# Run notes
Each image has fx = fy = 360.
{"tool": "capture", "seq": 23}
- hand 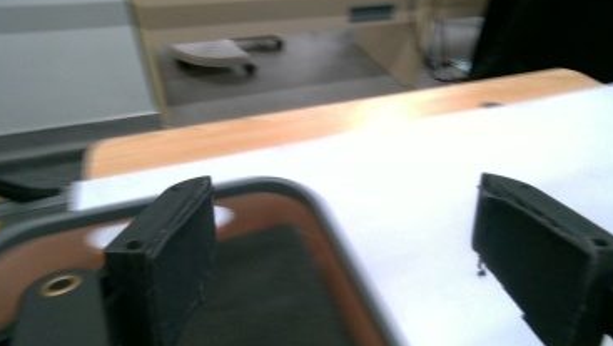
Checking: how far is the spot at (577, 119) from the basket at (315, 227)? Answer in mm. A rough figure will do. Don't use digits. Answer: four hundred fifty-five millimetres
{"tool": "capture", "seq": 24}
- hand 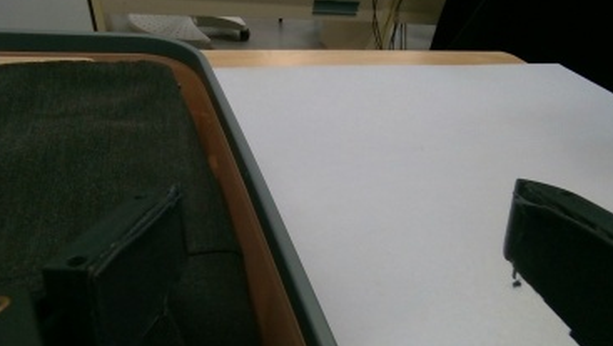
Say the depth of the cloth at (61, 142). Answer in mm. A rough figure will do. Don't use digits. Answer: one hundred forty-four millimetres
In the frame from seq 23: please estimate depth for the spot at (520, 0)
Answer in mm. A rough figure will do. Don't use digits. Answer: one thousand two hundred sixty-eight millimetres
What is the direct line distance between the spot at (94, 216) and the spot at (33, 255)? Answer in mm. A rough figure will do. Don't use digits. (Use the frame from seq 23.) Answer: thirty-seven millimetres
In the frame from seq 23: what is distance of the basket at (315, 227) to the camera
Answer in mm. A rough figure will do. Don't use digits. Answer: two hundred thirty-one millimetres
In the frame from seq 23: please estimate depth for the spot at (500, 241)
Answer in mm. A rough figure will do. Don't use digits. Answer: eighty-eight millimetres
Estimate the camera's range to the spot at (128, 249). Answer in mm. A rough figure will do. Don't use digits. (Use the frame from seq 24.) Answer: sixty-five millimetres
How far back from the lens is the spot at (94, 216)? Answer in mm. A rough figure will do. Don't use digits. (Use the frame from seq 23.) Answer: two hundred thirteen millimetres
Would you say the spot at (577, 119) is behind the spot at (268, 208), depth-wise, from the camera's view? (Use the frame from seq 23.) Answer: yes
